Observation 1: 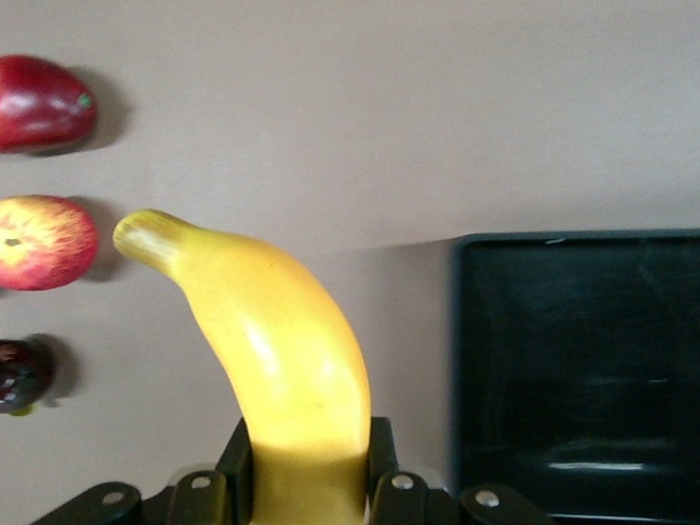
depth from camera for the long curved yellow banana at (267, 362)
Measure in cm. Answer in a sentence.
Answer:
The camera is 13.3 cm from the long curved yellow banana at (267, 362).
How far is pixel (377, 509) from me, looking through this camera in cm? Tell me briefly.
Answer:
Approximately 10.3 cm.
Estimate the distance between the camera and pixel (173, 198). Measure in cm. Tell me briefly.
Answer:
The camera is 37.6 cm from pixel (173, 198).
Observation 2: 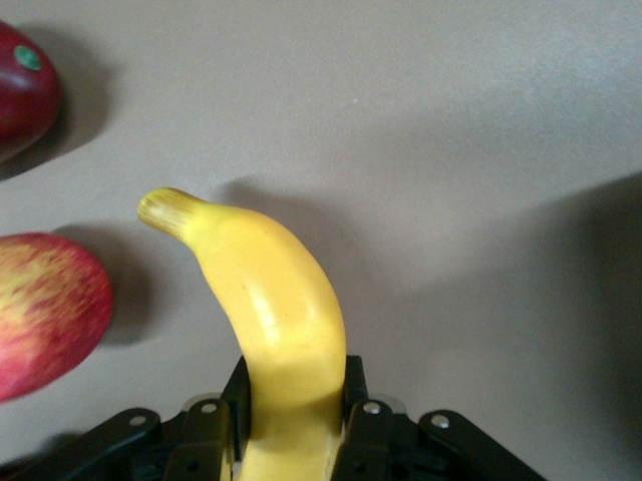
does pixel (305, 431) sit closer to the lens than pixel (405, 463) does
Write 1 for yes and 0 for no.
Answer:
0
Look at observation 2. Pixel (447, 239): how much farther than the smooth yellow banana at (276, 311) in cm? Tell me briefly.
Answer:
My estimate is 4.9 cm.
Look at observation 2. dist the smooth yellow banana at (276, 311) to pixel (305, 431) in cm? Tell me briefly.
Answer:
About 4.4 cm.
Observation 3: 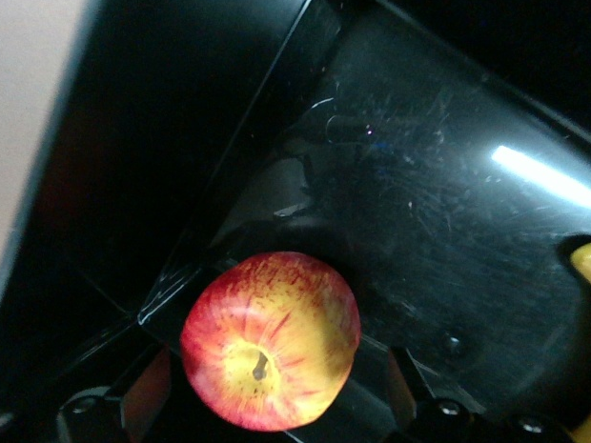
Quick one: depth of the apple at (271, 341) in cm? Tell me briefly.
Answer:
About 13.1 cm.
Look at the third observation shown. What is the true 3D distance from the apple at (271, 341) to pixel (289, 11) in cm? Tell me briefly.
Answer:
They're about 13.4 cm apart.
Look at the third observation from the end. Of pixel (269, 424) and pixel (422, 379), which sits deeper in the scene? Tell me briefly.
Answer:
I think pixel (422, 379).
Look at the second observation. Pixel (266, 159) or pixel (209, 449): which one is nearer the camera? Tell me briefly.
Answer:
Pixel (209, 449) is nearer.
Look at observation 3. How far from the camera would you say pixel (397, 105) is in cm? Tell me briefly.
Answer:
Roughly 16.7 cm from the viewpoint.
